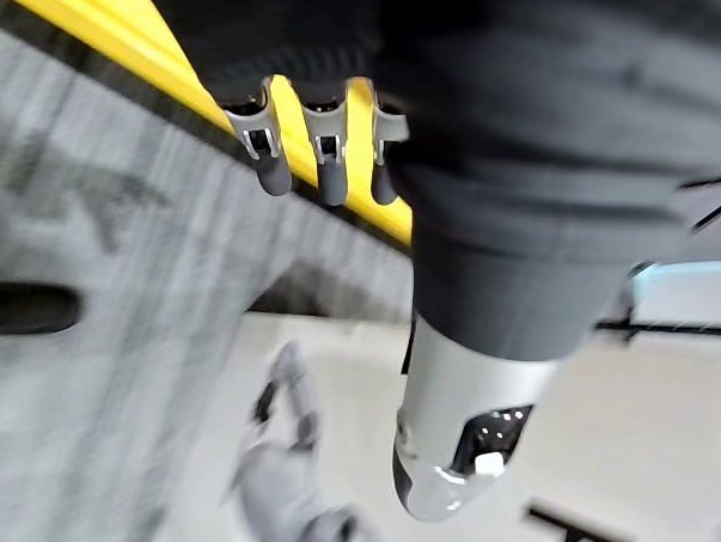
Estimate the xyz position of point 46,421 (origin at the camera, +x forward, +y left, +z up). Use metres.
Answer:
(0.483, 0.411, -0.198)

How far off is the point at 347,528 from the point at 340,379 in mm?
145

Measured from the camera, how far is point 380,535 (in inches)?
12.03

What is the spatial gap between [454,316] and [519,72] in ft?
0.128

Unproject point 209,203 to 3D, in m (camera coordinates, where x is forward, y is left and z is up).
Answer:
(0.644, 0.259, 0.115)

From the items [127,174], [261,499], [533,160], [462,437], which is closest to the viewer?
[533,160]

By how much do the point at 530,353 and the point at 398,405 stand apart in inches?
12.19

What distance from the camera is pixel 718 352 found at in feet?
0.673

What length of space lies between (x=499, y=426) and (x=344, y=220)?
0.793 meters

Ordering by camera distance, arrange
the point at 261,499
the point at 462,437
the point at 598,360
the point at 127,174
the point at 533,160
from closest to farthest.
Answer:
the point at 533,160 < the point at 462,437 < the point at 598,360 < the point at 261,499 < the point at 127,174

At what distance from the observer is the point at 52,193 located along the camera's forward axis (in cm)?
51.2

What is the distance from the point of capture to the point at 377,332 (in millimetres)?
413

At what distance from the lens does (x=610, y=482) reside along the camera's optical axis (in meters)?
0.213

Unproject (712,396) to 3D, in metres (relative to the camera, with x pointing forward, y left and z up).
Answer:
(0.197, -0.207, -0.074)

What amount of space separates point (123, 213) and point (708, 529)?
27.47 inches

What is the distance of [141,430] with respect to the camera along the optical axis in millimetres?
547

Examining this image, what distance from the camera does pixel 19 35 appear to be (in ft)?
1.649

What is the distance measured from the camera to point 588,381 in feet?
0.804

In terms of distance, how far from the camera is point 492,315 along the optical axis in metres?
0.061

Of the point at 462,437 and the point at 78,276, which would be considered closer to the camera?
the point at 462,437

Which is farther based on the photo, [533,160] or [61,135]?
[61,135]

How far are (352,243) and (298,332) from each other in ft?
1.232

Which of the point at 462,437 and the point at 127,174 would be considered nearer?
the point at 462,437
